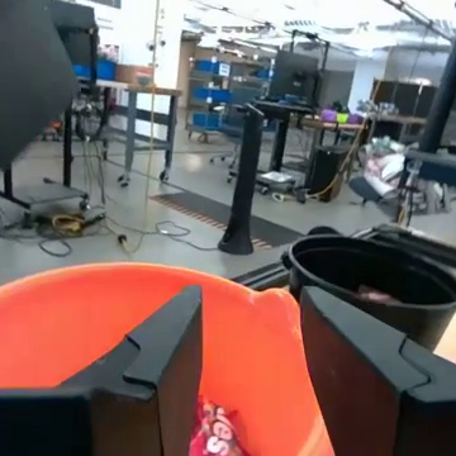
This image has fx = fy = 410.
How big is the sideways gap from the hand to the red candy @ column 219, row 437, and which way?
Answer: left by 0.9 cm
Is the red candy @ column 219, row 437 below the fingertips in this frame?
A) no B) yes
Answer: B
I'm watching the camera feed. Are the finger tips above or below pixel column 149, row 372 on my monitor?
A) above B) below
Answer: A
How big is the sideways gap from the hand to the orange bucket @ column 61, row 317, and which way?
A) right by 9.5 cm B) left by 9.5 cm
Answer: B
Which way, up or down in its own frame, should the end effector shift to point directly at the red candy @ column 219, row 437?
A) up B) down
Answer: B
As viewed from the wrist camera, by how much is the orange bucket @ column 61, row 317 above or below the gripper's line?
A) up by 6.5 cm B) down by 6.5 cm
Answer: B
